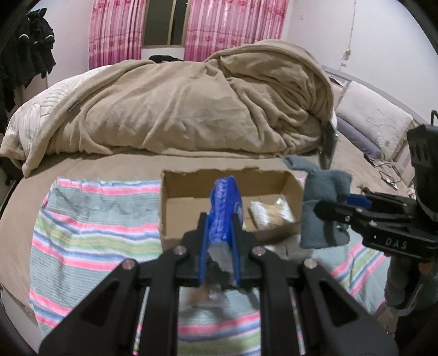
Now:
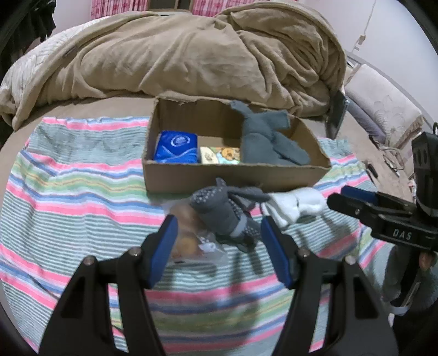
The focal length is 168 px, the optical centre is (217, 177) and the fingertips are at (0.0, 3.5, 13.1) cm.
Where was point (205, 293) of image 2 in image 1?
[215, 326]
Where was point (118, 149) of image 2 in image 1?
[133, 212]
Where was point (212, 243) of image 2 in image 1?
[217, 293]
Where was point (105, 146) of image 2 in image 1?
[120, 209]
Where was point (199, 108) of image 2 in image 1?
[199, 176]
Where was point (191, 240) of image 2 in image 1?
[203, 291]
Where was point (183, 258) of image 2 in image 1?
[197, 303]
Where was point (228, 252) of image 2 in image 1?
[230, 295]
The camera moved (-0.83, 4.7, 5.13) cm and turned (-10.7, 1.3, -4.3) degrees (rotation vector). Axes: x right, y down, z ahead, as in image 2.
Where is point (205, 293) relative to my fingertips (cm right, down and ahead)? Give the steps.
In image 1: (215, 326)
Lens distortion: too large to triangulate
Depth by eye ~ 15.0 cm
Right of the camera ~ -1.3 cm
Down from the camera ~ 12.6 cm
From the fingertips = (right, down, depth) - fingertips = (-1.3, 12.6, 15.0) - (0.0, 3.5, 13.1) = (-1.3, 9.1, 1.9) cm
Would the fingertips close on that exact spot? no
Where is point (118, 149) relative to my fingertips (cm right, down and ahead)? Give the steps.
In image 1: (133, 212)
Lens distortion: too large to triangulate
Depth by eye ~ 24.1 cm
Right of the camera ~ -16.4 cm
Down from the camera ~ -4.6 cm
From the fingertips = (right, down, depth) - fingertips = (-16.4, -4.6, 24.1) - (0.0, 3.5, 13.1) = (-16.4, -8.1, 11.0) cm
Would the fingertips close on that exact spot? no
